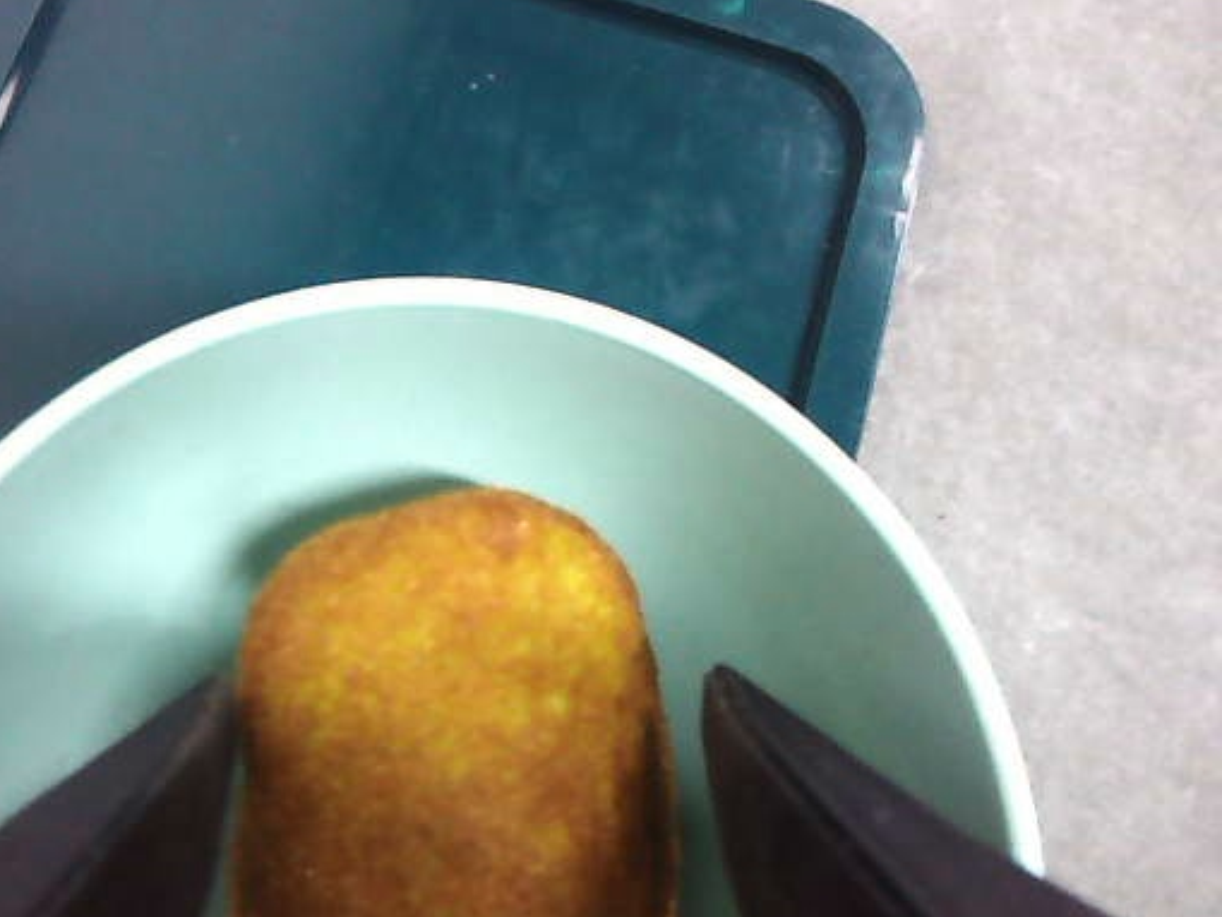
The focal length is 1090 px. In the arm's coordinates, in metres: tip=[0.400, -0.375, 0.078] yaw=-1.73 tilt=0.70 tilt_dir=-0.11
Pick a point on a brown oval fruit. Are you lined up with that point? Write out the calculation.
Brown oval fruit: at (457, 778)
Spot straight below the gripper: (480, 702)
Offset right in the image ~ -0.002 m
Offset up in the image ~ -0.007 m
Image right, in the arm's axes = (cos(yaw), sin(yaw)) = (cos(-1.73), sin(-1.73)) = (-0.159, -0.987)
Image up, in the arm's axes = (-sin(yaw), cos(yaw)) = (0.987, -0.159)
Move = offset right * image right + offset up * image up = -0.002 * (-0.159, -0.987) + (-0.007) * (0.987, -0.159) = (-0.007, 0.003) m
New position = tip + move = (0.400, -0.375) + (-0.007, 0.003) = (0.393, -0.372) m
Length of the move = sqrt((-0.007)**2 + 0.003**2) = 0.008 m
Lined up (within 0.02 m)? 0.008 < 0.02, so yes
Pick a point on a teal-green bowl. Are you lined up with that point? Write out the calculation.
Teal-green bowl: at (70, 558)
Spot straight below the gripper: (480, 702)
Offset right in the image ~ -0.047 m
Offset up in the image ~ 0.017 m
Image right, in the arm's axes = (cos(yaw), sin(yaw)) = (cos(-1.73), sin(-1.73)) = (-0.159, -0.987)
Image up, in the arm's axes = (-sin(yaw), cos(yaw)) = (0.987, -0.159)
Move = offset right * image right + offset up * image up = -0.047 * (-0.159, -0.987) + 0.017 * (0.987, -0.159) = (0.024, 0.044) m
New position = tip + move = (0.400, -0.375) + (0.024, 0.044) = (0.424, -0.331) m
Length of the move = sqrt(0.024**2 + 0.044**2) = 0.050 m
Lined up (within 0.02 m)? 0.050 >= 0.02, so no
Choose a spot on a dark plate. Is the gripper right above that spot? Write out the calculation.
Dark plate: at (406, 128)
Spot straight below the gripper: (480, 702)
Offset right in the image ~ -0.014 m
Offset up in the image ~ 0.105 m
Image right, in the arm's axes = (cos(yaw), sin(yaw)) = (cos(-1.73), sin(-1.73)) = (-0.159, -0.987)
Image up, in the arm's axes = (-sin(yaw), cos(yaw)) = (0.987, -0.159)
Move = offset right * image right + offset up * image up = -0.014 * (-0.159, -0.987) + 0.105 * (0.987, -0.159) = (0.106, -0.003) m
New position = tip + move = (0.400, -0.375) + (0.106, -0.003) = (0.506, -0.378) m
Length of the move = sqrt(0.106**2 + (-0.003)**2) = 0.106 m
Lined up (within 0.02 m)? 0.106 >= 0.02, so no
